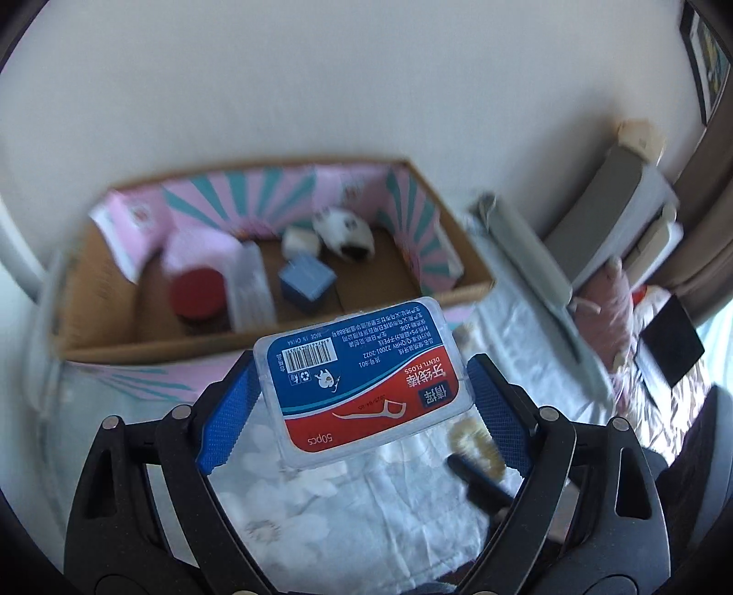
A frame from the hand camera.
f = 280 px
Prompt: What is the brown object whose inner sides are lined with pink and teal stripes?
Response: An open cardboard box.

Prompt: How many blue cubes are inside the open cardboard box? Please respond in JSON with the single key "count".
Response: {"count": 1}

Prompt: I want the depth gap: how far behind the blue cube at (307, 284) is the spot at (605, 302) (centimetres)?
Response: 7.0

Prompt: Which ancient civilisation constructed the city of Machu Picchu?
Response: Machu Picchu was constructed by the Inca civilisation in the fifteenth century.

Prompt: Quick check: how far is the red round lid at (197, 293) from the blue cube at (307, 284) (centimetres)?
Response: 9.4

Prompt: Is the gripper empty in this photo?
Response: No, it is not.

